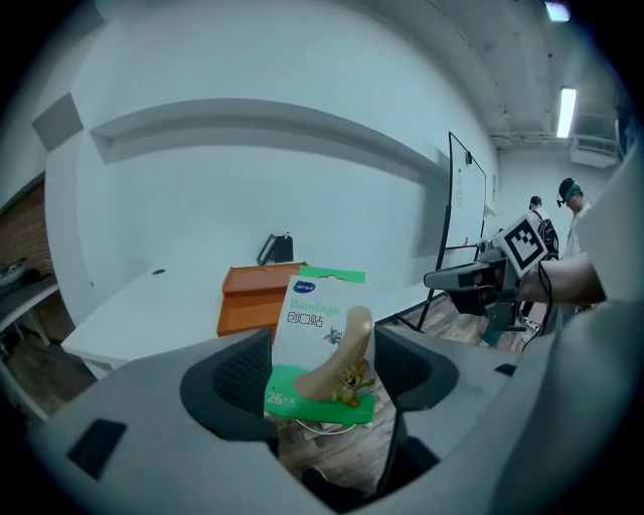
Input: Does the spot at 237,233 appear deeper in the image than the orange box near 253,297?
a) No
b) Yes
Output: b
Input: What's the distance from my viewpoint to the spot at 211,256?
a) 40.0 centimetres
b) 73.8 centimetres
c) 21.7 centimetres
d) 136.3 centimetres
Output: b
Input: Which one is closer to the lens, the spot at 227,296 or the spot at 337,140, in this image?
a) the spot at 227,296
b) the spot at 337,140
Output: a
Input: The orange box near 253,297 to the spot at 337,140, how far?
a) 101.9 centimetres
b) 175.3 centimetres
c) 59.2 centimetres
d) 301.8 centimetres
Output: a
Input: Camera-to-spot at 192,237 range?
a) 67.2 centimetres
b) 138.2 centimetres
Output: a
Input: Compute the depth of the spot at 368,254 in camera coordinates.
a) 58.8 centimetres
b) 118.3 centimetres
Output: b
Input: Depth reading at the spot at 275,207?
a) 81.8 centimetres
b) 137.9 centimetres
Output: a
